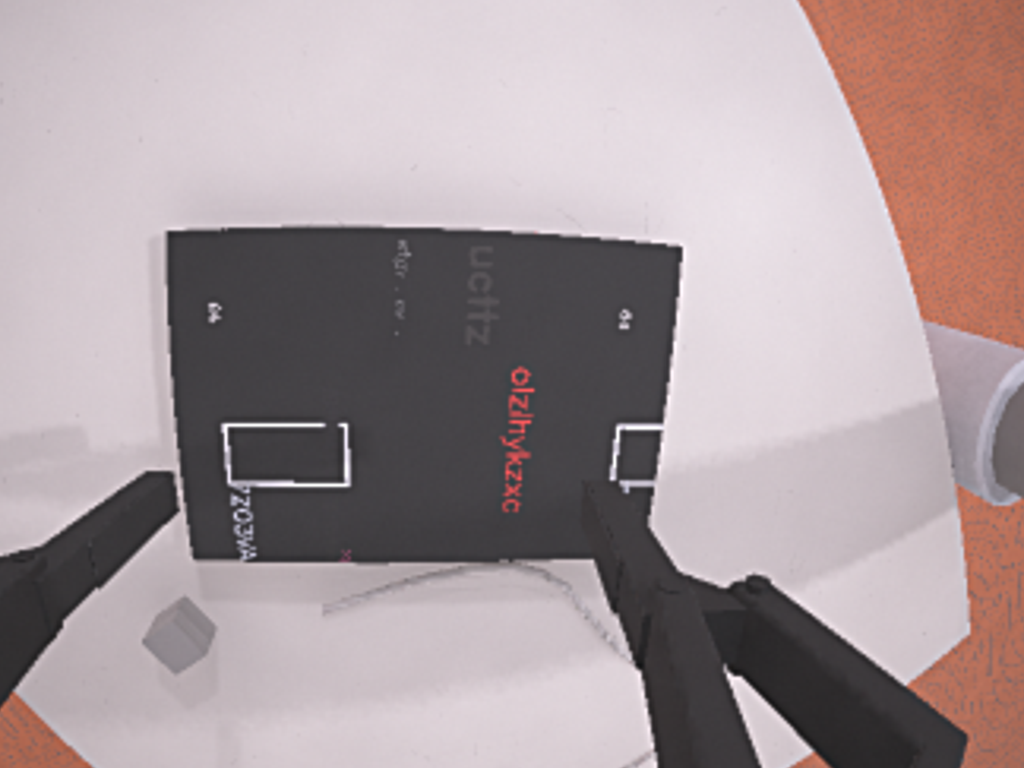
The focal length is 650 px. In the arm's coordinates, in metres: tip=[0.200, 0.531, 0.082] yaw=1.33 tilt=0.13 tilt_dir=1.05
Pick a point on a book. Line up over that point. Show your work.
Book: at (412, 390)
Spot straight below the gripper: (376, 407)
Offset right in the image ≈ 0.013 m
Offset up in the image ≈ 0.005 m
Image right, in the arm's axes = (cos(yaw), sin(yaw)) = (cos(1.33), sin(1.33)) = (0.238, 0.971)
Image up, in the arm's axes = (-sin(yaw), cos(yaw)) = (-0.971, 0.238)
Move = offset right × image right + offset up × image up = 0.013 × (0.238, 0.971) + 0.005 × (-0.971, 0.238) = (-0.002, 0.014) m
New position = tip + move = (0.200, 0.531) + (-0.002, 0.014) = (0.198, 0.545) m
Length of the move = √((-0.002)² + 0.014²) = 0.014 m
Lined up to begin with (within 0.02 m)? 0.014 < 0.02, so yes
